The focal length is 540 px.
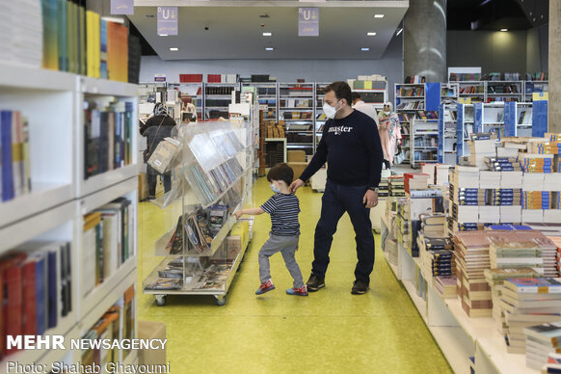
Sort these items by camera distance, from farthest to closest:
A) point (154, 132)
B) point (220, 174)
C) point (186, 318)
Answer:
point (154, 132)
point (220, 174)
point (186, 318)

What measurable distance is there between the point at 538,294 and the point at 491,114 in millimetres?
11252

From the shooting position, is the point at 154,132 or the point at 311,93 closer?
the point at 154,132

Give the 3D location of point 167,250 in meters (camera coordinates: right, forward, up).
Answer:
(-0.87, 4.14, -0.48)

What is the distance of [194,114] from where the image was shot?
10718mm

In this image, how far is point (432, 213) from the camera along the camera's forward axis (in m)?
4.09

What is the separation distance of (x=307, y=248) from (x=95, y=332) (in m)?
4.38

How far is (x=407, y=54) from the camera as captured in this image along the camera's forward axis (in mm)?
15150

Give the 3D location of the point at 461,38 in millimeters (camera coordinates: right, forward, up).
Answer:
(6526, 19466, 5376)

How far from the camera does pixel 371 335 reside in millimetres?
3520

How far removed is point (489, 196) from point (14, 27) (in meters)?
2.87

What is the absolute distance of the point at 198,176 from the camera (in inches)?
155

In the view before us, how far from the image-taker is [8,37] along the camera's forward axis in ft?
4.02

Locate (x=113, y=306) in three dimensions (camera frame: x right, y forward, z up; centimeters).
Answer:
(-62, 200, -44)

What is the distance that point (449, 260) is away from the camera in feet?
11.0

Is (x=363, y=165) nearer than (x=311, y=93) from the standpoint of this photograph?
Yes

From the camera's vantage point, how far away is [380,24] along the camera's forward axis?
14.3 m

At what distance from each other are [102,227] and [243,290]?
9.25ft

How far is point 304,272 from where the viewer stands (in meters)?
5.11

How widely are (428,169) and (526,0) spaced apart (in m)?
13.4

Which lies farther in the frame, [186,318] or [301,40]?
[301,40]

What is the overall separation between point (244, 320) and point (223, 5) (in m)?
10.0

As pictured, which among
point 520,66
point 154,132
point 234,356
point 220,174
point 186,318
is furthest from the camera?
point 520,66
